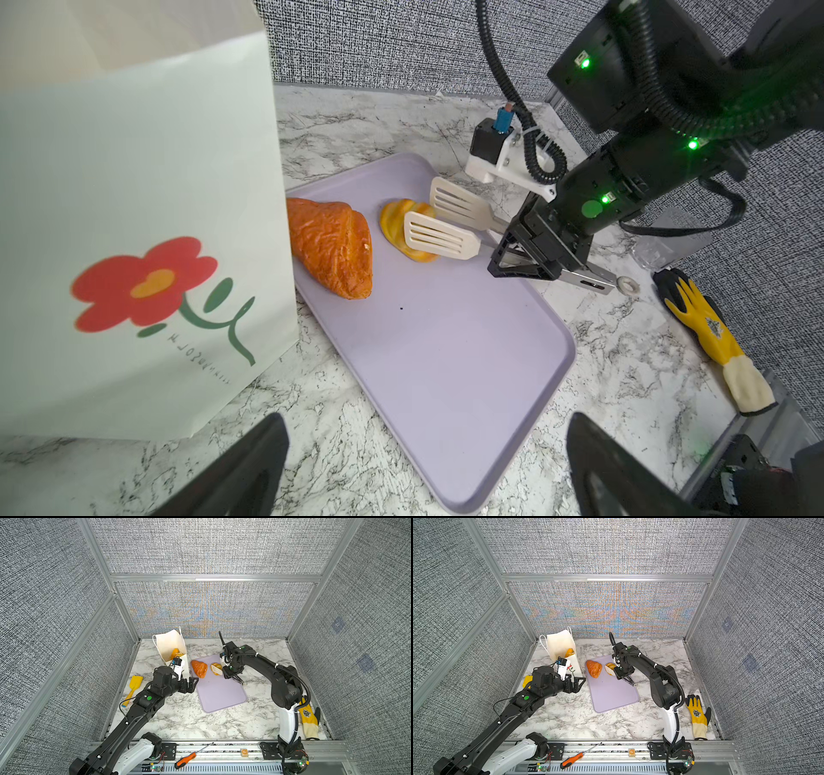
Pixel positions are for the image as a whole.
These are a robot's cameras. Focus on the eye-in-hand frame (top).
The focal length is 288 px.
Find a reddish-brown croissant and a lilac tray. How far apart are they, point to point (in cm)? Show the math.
Reddish-brown croissant: at (331, 248), depth ~ 30.3 cm
Lilac tray: at (444, 358), depth ~ 33.6 cm
Gap in the image plane ~ 16.9 cm
Depth gap = 33.6 - 30.3 = 3.3 cm
Distance = sqrt(gap in the image plane**2 + depth gap**2) = sqrt(16.9**2 + 3.3**2) = 17.2 cm
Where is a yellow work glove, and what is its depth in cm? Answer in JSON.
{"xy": [712, 334], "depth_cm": 48.6}
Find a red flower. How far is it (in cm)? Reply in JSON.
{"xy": [134, 287], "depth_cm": 9.3}
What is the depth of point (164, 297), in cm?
10.6
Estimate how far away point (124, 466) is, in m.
0.215
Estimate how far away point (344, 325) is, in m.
0.313
